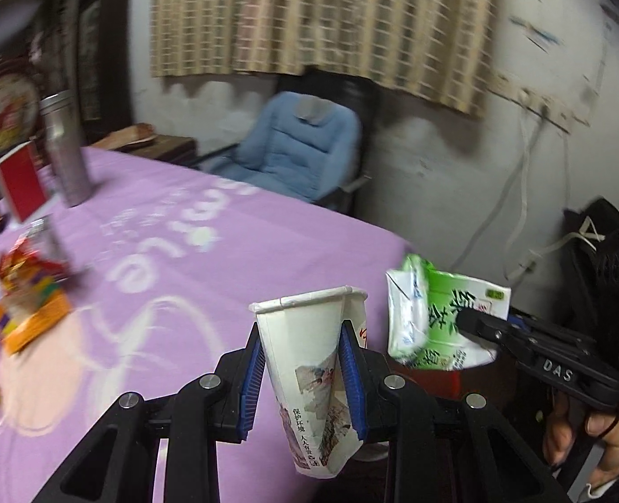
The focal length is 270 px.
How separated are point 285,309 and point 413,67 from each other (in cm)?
88.2

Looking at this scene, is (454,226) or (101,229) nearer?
(101,229)

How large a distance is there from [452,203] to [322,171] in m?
0.55

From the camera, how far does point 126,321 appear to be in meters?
0.21

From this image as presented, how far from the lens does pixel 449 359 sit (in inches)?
7.35

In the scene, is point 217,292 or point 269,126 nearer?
point 217,292

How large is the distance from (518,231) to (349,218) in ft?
3.12

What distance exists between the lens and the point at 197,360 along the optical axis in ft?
0.64

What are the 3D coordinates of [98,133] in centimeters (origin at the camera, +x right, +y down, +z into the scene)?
(-141.2, -81.6, 131.1)

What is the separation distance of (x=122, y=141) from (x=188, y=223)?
1298 mm

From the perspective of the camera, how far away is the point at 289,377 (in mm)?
95

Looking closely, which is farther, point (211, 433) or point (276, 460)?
point (276, 460)

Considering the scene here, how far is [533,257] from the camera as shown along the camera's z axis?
0.88m

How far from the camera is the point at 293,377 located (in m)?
0.10

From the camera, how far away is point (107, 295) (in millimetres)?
231

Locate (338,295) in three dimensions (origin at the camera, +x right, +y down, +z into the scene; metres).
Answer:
(0.012, 0.017, 0.108)

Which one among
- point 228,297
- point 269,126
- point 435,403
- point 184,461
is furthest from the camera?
point 269,126

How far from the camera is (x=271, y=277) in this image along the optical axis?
0.867 ft

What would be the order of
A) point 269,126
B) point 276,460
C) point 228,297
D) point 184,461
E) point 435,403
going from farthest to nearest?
point 269,126 > point 228,297 > point 276,460 > point 435,403 > point 184,461

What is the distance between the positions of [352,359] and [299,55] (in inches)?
36.90

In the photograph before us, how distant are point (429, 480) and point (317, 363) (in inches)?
2.54

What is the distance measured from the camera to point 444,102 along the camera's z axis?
26.48 inches

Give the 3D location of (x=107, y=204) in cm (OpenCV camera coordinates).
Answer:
(-32.9, -8.1, 35.7)
